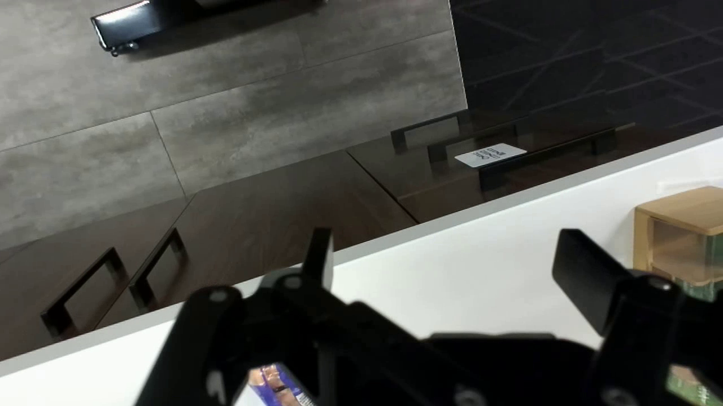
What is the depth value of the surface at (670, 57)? About 144.4 centimeters.
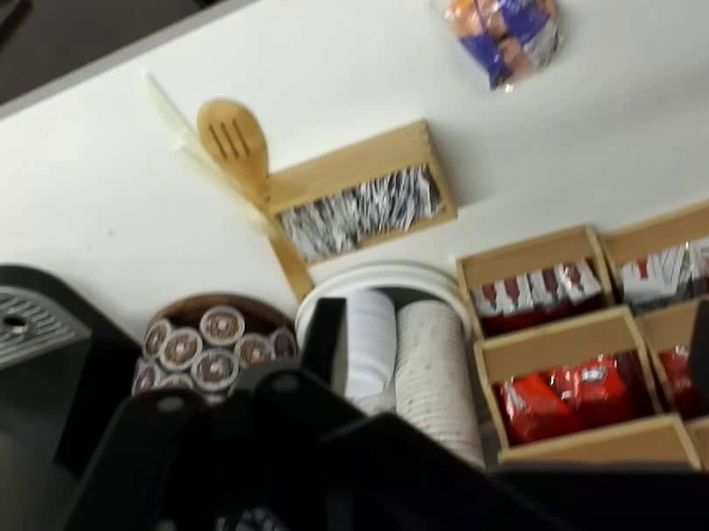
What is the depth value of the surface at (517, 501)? About 7.8 centimeters.
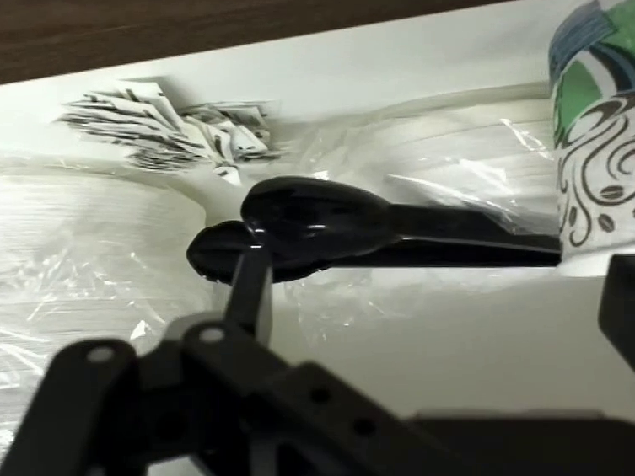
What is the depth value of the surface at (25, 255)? About 35.9 centimeters.
